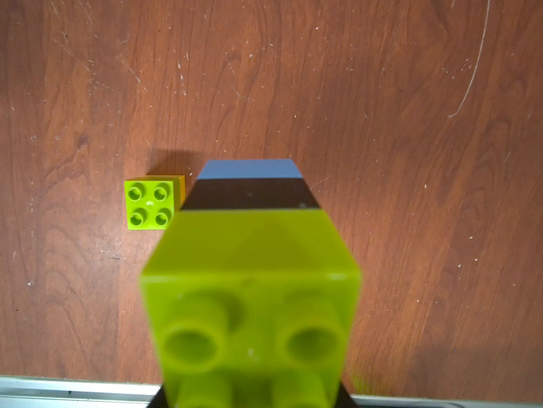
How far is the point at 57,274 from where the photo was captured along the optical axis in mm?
182

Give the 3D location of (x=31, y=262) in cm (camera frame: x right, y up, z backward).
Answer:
(-19.8, -4.5, -17.7)

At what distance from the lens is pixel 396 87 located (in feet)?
0.646

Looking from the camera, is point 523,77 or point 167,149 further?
point 523,77

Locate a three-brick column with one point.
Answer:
(250,247)

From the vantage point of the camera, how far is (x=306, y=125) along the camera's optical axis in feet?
0.628

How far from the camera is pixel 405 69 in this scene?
0.195 meters

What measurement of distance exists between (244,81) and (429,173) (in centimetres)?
18.1

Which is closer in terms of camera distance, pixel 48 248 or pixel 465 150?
pixel 48 248

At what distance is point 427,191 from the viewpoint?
0.719 feet

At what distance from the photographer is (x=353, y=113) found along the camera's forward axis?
0.195 meters

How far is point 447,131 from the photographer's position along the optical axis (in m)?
0.211

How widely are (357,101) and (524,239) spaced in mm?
223

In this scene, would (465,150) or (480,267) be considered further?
(480,267)

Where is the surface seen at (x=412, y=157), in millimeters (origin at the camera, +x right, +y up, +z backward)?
(125, 38, -211)

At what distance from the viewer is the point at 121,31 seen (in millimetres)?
159

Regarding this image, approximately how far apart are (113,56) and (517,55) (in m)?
0.332

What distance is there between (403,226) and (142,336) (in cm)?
25.9
